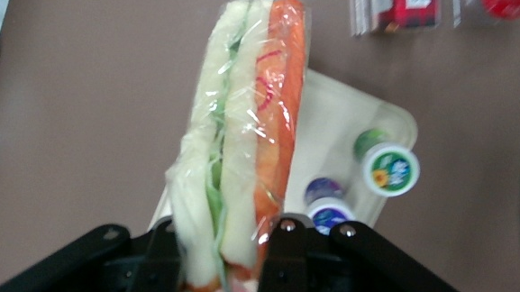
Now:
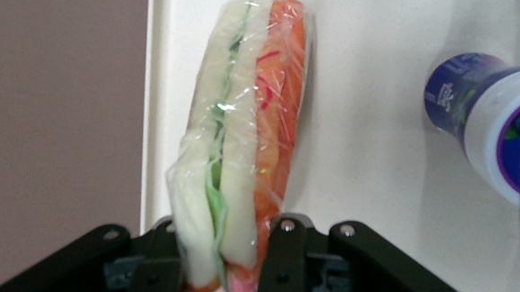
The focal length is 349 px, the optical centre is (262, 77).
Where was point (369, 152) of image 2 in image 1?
hidden
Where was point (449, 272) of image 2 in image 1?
hidden
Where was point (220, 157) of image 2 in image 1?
moved
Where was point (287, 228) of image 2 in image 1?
on the gripper
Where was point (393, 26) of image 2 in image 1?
[300, 156]
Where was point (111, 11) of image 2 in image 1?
[173, 108]
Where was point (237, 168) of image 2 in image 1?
moved
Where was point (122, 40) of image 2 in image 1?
[174, 123]
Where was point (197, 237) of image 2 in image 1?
moved
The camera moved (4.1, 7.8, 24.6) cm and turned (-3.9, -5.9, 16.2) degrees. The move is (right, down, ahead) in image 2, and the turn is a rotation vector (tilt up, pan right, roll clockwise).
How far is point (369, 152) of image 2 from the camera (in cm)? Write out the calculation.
Same point in image 1: hidden, so can't triangulate
Estimated depth ≈ 21.7 cm
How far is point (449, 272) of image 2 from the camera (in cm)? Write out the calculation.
Same point in image 1: hidden, so can't triangulate
Estimated depth ≈ 22.2 cm
